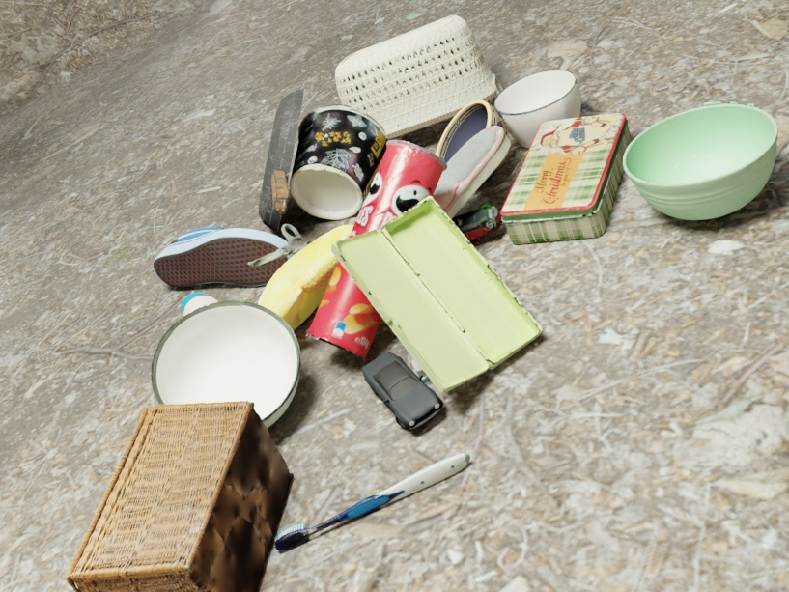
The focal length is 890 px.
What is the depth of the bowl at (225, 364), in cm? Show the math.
Opposite edges: (152, 364), (300, 364)
True span across the line of sight ≈ 15.6 cm
Apparent span = 300 − 152 = 148 px
Distance = focal length × true span / apparent span = 890 × 15.6 / 148 = 93.8 cm
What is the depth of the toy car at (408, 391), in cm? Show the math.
Opposite edges: (377, 357), (428, 421)
True span across the line of sight ≈ 8.1 cm
Apparent span = √((428 − 377)² + (421 − 357)²) = 82 px
Distance = focal length × true span / apparent span = 890 × 8.1 / 82 = 87.9 cm
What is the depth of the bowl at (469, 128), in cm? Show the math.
Opposite edges: (435, 150), (495, 109)
True span across the line of sight ≈ 9.6 cm
Apparent span = √((495 − 435)² + (150 − 109)²) = 73 px
Distance = focal length × true span / apparent span = 890 × 9.6 / 73 = 117.0 cm
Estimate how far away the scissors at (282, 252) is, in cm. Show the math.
Opposite edges: (292, 225), (252, 267)
True span across the line of sight ≈ 7.3 cm
Apparent span = √((292 − 252)² + (267 − 225)²) = 58 px
Distance = focal length × true span / apparent span = 890 × 7.3 / 58 = 112.0 cm
